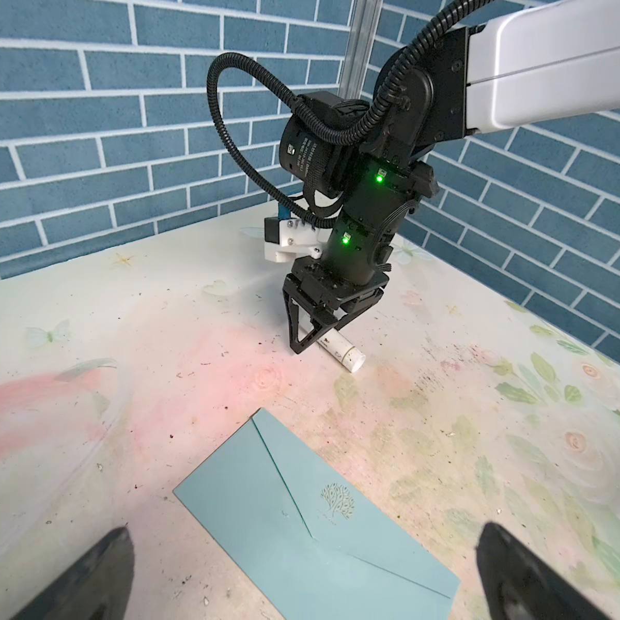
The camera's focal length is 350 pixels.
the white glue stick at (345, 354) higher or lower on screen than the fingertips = Higher.
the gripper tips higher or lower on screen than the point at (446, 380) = Lower.
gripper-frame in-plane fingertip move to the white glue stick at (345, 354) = Right: 57 mm; down: 117 mm.
